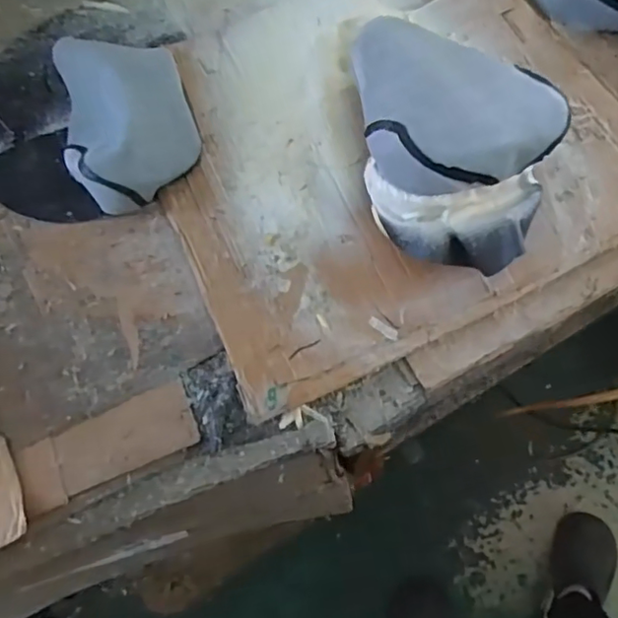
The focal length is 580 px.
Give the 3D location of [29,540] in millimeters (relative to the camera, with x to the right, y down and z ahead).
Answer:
(-315, 261, 652)

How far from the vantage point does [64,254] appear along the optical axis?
29.25 inches

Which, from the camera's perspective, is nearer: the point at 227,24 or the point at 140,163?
the point at 140,163

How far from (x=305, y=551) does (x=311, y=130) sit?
962mm

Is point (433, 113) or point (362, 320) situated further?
point (362, 320)

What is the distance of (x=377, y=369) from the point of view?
0.681 m

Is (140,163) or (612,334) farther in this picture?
(612,334)

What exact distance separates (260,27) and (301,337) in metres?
0.476

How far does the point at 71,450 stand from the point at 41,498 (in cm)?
5.8

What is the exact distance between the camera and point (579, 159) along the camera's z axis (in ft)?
2.387

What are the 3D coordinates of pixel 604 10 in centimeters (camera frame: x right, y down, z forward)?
(40.5, -40.9, 79.1)

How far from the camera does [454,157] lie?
55.6 cm

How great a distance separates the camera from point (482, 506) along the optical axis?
51.95 inches

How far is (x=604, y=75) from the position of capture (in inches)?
30.67

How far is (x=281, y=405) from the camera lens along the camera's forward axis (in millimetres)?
668

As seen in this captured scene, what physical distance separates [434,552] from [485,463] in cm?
23.1

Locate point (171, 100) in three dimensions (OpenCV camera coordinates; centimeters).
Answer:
(-18.6, -28.3, 78.3)

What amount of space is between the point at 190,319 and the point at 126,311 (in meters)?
0.079

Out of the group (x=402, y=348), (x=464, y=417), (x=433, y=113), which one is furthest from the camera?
(x=464, y=417)

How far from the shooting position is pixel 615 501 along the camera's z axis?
130.6 centimetres

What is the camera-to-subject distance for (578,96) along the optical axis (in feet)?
2.508

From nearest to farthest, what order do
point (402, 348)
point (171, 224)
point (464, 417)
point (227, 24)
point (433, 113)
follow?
point (433, 113)
point (402, 348)
point (171, 224)
point (227, 24)
point (464, 417)

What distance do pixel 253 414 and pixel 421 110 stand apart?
38.0 cm
